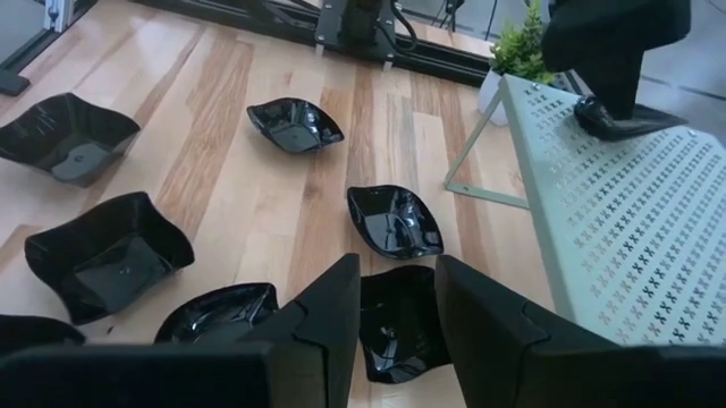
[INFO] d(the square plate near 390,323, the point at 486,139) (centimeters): 33.5
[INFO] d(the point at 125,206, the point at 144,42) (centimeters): 29.3
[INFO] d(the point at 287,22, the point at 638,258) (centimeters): 53.4
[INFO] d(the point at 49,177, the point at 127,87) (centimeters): 14.4
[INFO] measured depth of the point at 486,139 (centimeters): 53.4
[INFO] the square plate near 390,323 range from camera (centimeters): 30.9
